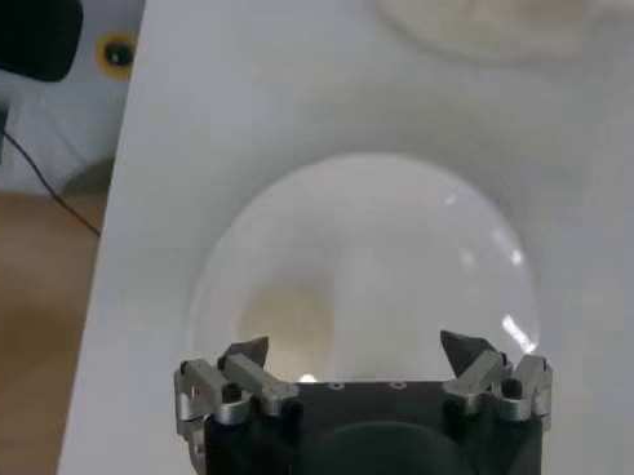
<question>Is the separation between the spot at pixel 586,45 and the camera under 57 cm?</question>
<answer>Yes</answer>
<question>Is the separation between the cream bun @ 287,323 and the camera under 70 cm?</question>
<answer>Yes</answer>
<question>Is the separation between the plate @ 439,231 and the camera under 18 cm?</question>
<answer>No</answer>
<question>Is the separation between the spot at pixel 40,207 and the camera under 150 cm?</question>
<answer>Yes</answer>
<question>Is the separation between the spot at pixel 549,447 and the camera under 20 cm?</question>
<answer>No</answer>
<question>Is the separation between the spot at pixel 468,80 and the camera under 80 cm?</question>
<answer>Yes</answer>
